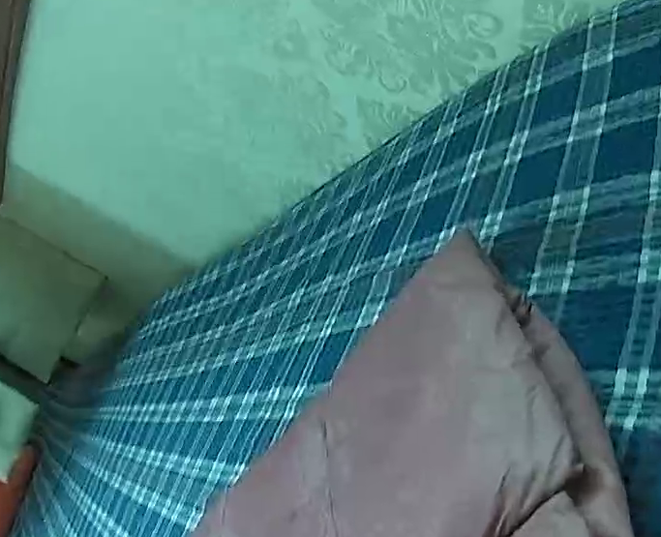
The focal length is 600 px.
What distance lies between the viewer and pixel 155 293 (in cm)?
80.3

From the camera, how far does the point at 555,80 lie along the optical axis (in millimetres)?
223

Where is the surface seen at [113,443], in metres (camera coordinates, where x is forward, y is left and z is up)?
(0.514, 0.206, -0.157)

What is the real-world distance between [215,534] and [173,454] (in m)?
0.176

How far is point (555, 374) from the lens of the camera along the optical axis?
4.51 inches

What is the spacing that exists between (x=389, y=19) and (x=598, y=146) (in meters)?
0.162

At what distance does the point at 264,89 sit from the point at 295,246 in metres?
0.109

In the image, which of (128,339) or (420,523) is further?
(128,339)

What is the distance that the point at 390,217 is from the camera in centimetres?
27.7

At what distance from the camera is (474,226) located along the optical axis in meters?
0.207

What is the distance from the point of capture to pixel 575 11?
0.241m

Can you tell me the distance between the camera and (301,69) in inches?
13.97

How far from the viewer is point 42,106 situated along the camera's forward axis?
1.647ft

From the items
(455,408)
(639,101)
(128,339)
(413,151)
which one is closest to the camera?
(455,408)

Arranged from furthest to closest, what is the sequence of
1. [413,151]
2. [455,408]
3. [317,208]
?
[317,208], [413,151], [455,408]

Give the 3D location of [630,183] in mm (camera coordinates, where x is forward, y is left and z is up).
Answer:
(152, -83, 28)

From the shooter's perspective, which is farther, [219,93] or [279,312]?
[219,93]

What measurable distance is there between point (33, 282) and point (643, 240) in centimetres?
81.7

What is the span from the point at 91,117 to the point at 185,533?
1.246ft

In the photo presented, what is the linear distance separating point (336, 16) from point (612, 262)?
229 mm

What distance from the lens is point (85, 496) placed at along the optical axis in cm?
51.6

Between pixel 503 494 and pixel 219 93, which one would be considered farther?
pixel 219 93

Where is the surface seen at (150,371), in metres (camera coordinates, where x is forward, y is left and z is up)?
(0.537, 0.170, -0.092)
